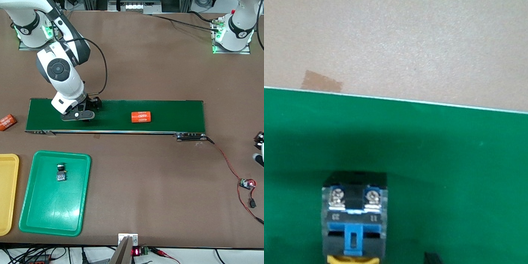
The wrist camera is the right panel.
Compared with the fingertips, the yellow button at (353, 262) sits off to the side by 5 mm right.
